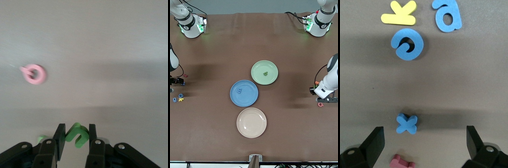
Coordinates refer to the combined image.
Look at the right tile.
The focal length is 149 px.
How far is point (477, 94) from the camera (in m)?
0.170
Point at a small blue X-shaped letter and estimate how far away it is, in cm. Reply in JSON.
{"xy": [406, 123], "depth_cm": 17.6}
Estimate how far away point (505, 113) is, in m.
0.175
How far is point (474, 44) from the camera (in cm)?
15.4
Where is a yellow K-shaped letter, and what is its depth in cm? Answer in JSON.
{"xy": [399, 14], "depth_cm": 14.2}
